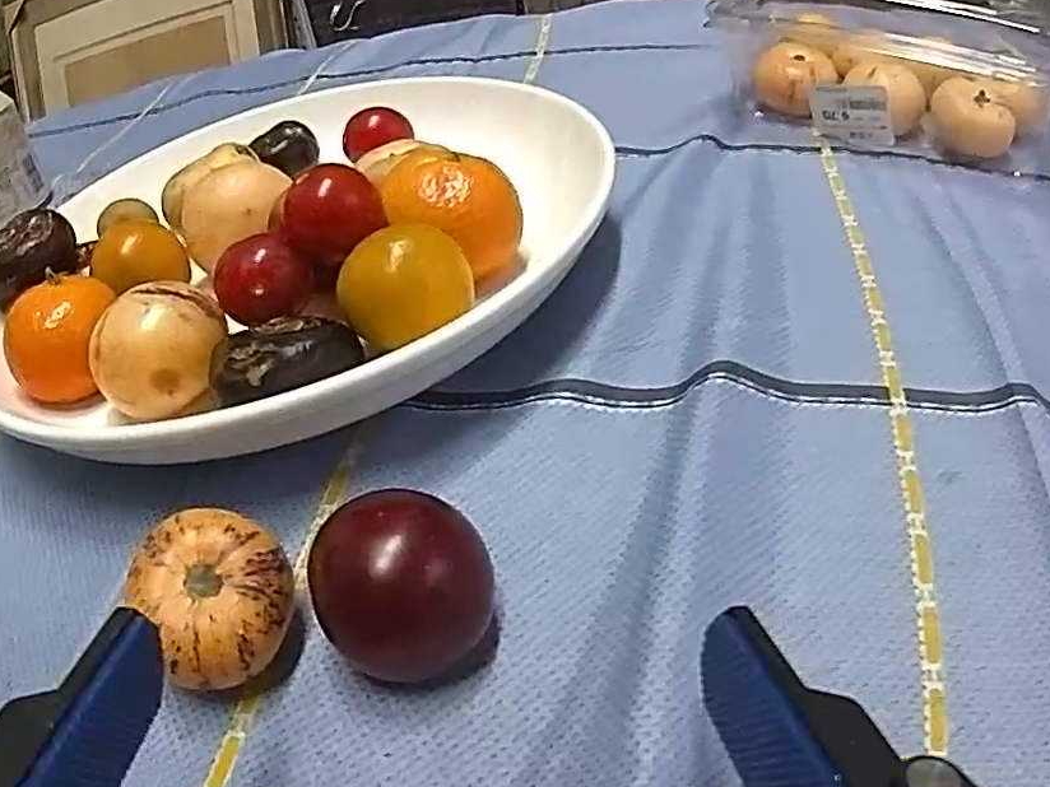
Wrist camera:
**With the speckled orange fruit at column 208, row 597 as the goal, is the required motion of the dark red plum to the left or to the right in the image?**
left

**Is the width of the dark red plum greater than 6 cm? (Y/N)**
N

